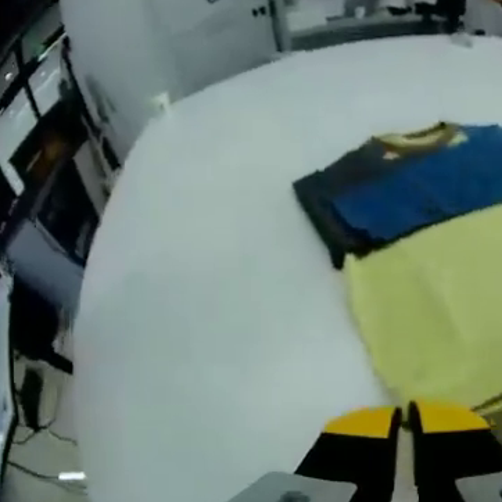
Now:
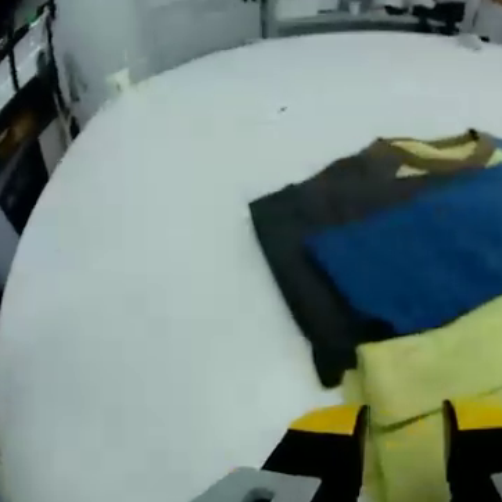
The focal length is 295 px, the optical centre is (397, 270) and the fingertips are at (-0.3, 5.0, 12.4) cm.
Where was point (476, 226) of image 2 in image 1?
[433, 184]
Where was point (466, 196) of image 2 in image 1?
[431, 167]
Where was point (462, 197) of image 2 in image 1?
[428, 168]
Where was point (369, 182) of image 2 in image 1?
[365, 164]
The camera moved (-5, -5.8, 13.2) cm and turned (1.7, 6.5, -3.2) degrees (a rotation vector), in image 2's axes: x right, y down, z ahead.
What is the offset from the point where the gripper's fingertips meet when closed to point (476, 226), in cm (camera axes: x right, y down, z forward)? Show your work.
In image 1: (433, 184)
Lens distortion: small
With the camera's turn undone = (433, 184) rotated by (-1.7, -6.5, 3.2) degrees = (404, 195)
Shift in x = 404 - 476 = -72 px
Pixels from centre = 404 - 397 = 7 px
Depth = (focal length × move right - pixels from centre × move ahead) / shift = (295 × (-5) - 7 × 13.2) / (-72) = (-1475 - 92.4) / (-72) = -1567.4 / (-72) = 21.8 cm
Right of the camera ≈ 6.0 cm
Down from the camera ≈ -3.4 cm
Offset = (right, down, depth) - fingertips = (6.0, -3.4, 21.8) - (-0.3, 5.0, 12.4) = (6.3, -8.4, 9.4) cm
Between the fingers? no
